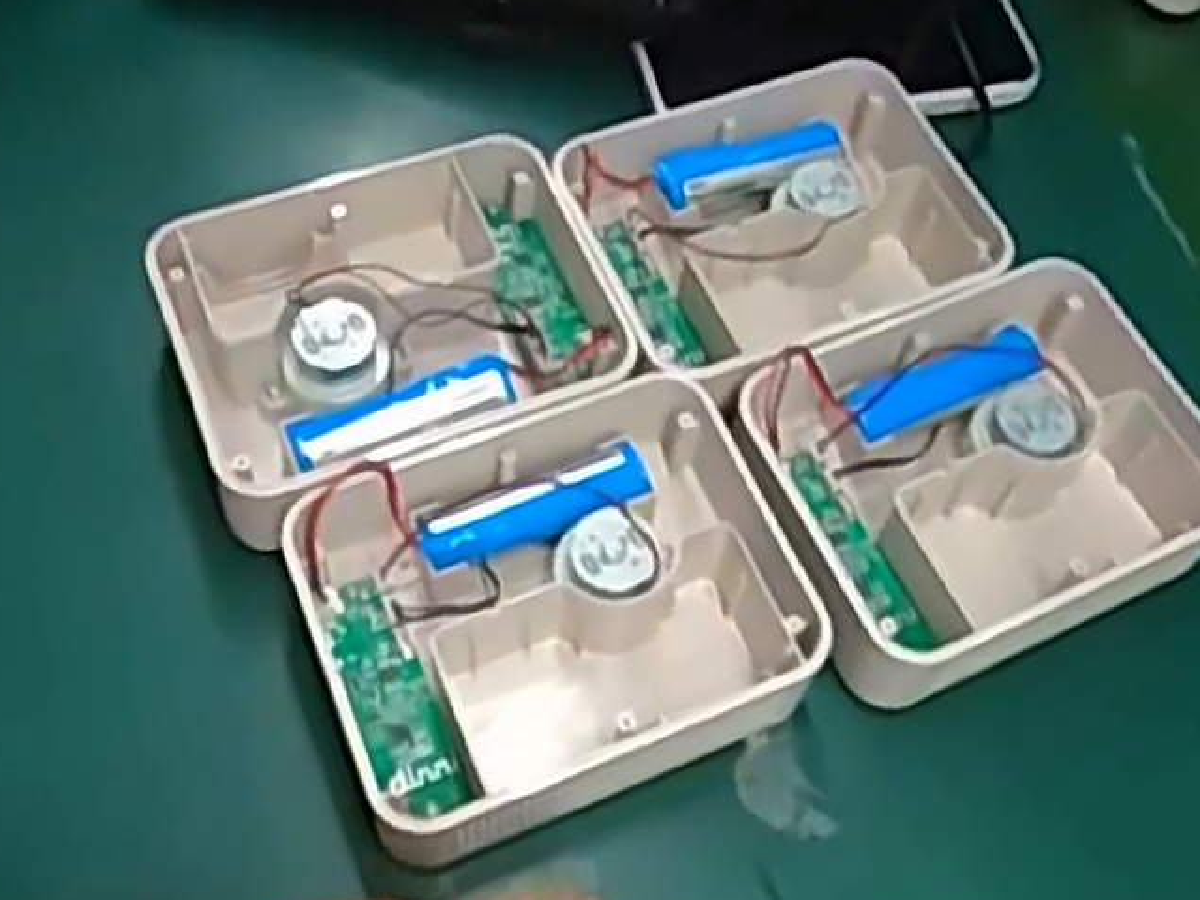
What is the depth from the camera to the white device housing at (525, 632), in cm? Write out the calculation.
Edges: (331, 703), (776, 519)
True span across the line of sight ≈ 13.4 cm
Span in the image = √((776 - 331)² + (703 - 519)²) = 482 px
Focal length ≈ 1500 px
Depth = focal length · true span / span in the image = 1500 · 13.4 / 482 = 41.7 cm
